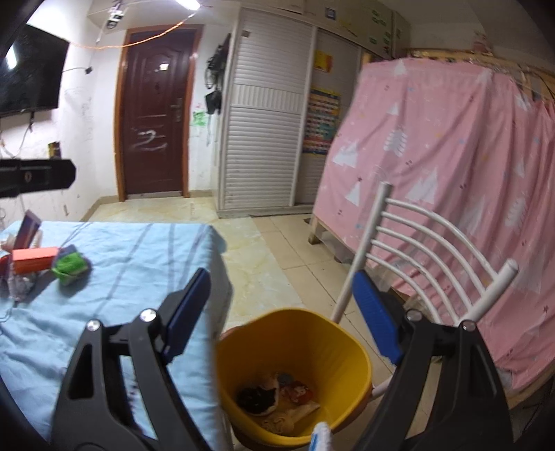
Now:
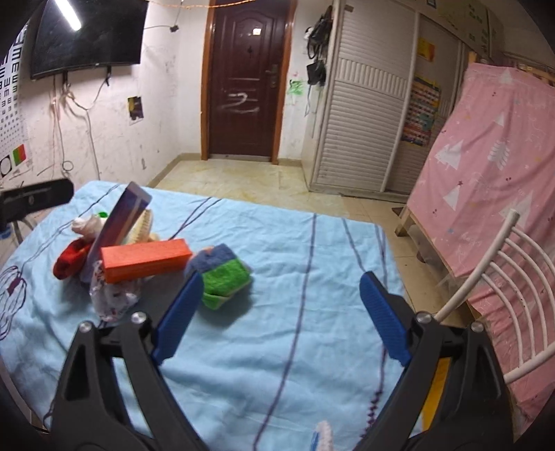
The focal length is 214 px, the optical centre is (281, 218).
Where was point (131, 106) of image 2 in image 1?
[51, 152]
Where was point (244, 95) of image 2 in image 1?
[152, 133]
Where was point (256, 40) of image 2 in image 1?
[163, 76]
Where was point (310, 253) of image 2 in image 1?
[132, 249]
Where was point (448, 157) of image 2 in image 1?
[345, 158]
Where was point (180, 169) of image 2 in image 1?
[100, 213]
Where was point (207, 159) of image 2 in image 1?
[125, 200]
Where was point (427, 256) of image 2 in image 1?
[344, 256]
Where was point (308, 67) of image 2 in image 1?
[206, 97]
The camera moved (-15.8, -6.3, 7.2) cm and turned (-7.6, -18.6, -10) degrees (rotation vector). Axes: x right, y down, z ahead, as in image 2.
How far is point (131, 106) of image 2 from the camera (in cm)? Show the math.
In image 1: (51, 152)
Lens distortion: too large to triangulate
Estimated depth ≈ 115.6 cm
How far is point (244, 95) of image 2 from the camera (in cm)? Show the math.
In image 1: (152, 133)
Lens distortion: too large to triangulate
Estimated depth ≈ 201.4 cm
